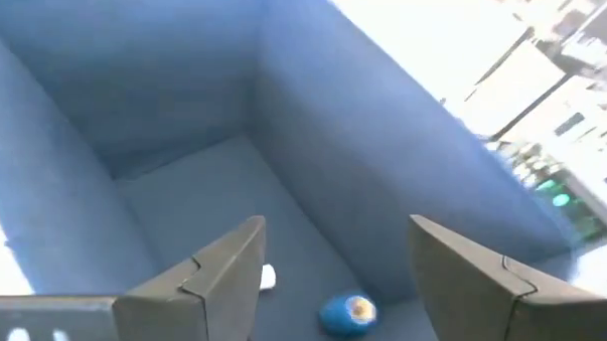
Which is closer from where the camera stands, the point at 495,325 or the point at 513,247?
the point at 495,325

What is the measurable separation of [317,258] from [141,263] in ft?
0.71

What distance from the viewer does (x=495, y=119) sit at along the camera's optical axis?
234.5cm

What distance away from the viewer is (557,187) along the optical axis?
6.920 feet

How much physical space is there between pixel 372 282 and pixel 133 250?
0.914 ft

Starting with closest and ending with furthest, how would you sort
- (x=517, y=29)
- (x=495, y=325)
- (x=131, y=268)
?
(x=495, y=325) < (x=131, y=268) < (x=517, y=29)

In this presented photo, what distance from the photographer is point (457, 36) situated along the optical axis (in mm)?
2229

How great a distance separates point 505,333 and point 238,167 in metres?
0.45

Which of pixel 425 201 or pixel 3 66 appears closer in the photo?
pixel 3 66

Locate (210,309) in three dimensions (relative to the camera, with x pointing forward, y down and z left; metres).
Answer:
(0.060, 0.026, 0.017)

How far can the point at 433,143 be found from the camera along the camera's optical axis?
11.47 inches

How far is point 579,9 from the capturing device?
194.3 centimetres

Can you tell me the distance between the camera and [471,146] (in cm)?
27.0

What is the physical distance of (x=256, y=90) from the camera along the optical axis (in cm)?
44.7

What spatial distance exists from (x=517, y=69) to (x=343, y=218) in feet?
7.74

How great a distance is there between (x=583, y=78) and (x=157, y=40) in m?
2.53

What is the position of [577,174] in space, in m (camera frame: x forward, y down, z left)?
(2.023, 0.025, -1.715)

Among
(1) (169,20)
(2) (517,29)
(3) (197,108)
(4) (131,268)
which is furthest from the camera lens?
(2) (517,29)

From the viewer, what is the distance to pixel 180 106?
1.319 ft

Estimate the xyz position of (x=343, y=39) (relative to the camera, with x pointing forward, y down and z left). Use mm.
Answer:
(313, -125, -39)

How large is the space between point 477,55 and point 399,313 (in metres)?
2.38

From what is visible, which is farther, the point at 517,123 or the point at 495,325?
the point at 517,123

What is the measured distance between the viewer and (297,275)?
1.375 feet
